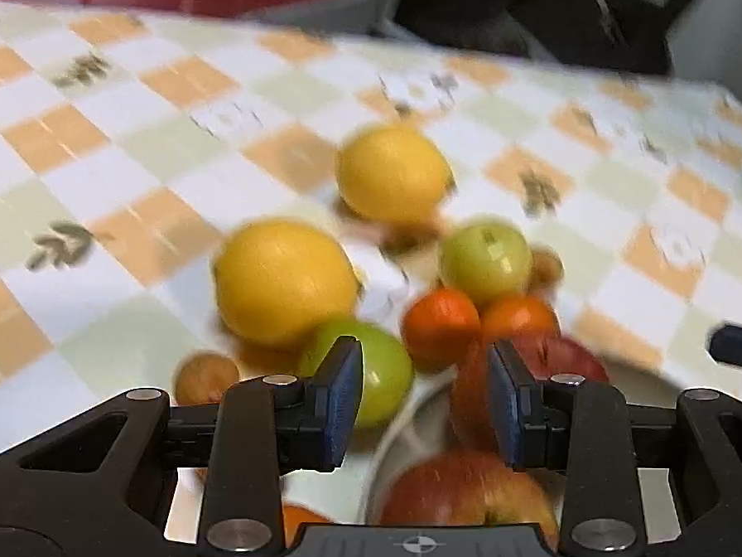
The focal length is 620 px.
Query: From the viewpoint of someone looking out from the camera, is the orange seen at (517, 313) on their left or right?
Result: Right
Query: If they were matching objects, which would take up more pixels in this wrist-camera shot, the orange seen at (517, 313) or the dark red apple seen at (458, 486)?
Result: The dark red apple
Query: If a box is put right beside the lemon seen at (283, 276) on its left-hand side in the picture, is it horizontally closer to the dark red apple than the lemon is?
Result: No
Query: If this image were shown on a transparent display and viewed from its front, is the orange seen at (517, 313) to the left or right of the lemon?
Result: Right
